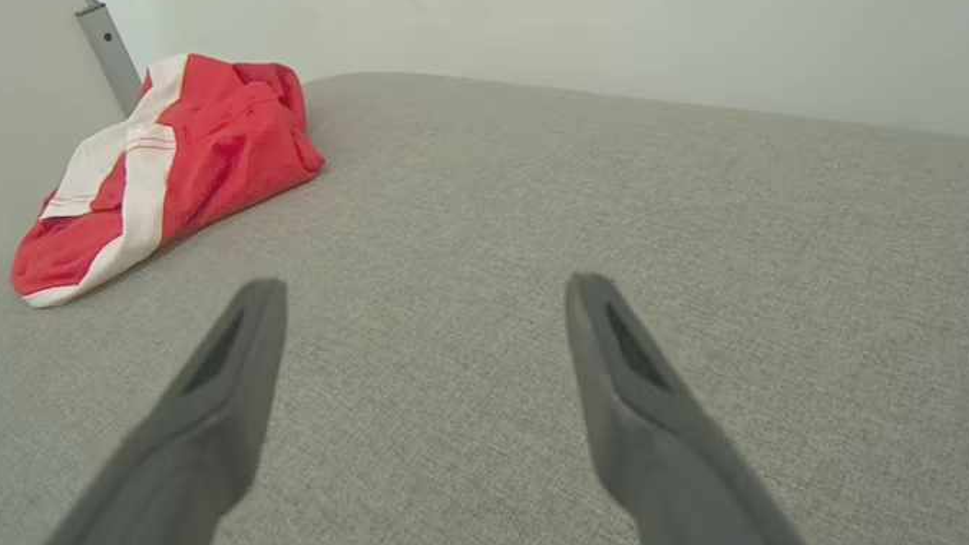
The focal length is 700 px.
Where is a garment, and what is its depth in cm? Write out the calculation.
Location: (162, 162)
Edges: (36, 221), (301, 87)
Span in pixels = sqrt((301 - 36)**2 + (221 - 87)**2) = 297 px
True span ~ 19.3 cm
Depth = focal length * true span / span in pixels = 700 * 19.3 / 297 = 45.5 cm
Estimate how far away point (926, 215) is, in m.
0.275
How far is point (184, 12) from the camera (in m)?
1.009
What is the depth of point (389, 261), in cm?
33.4
